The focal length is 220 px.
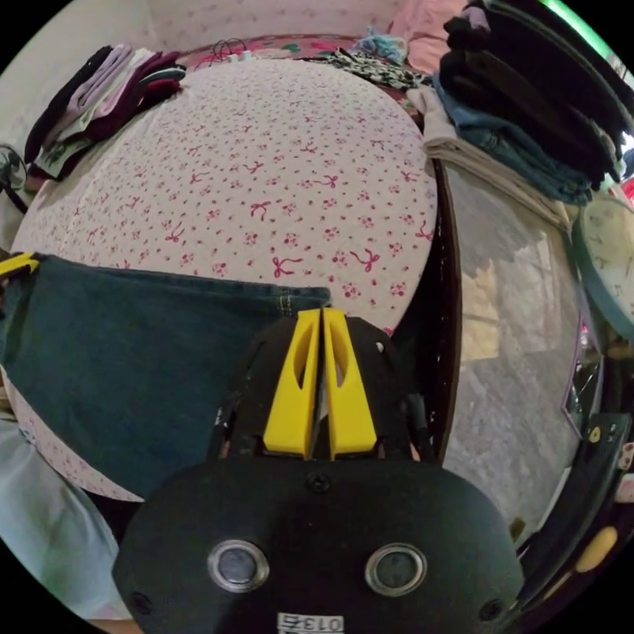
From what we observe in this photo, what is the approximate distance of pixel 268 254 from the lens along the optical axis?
238mm

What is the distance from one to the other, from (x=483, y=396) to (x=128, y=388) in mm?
390

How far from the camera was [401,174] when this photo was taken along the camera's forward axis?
28.0cm

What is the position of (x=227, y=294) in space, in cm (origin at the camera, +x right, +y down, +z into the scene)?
(-8.8, -2.2, 20.8)

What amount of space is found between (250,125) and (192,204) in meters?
0.209

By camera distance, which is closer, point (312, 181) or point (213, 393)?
point (213, 393)

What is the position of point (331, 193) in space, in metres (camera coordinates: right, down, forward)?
(0.019, -0.162, 0.264)

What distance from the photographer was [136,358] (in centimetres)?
20.0

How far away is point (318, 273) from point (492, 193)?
12.47 inches

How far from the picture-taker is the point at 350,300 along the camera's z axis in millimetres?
227

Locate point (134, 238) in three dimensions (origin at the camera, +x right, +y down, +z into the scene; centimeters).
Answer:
(-26.4, -11.2, 24.3)

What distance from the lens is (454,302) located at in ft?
0.727

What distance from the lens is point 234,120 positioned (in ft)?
1.036

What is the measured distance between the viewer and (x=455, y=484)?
0.042 meters

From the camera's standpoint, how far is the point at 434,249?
0.262 m

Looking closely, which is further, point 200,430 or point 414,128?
point 414,128

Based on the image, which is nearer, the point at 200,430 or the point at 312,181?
the point at 200,430

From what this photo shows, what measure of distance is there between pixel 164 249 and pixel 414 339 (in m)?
0.327

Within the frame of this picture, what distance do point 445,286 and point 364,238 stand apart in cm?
11.7

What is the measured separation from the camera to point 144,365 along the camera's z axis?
19.8 cm

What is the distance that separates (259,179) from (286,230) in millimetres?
104
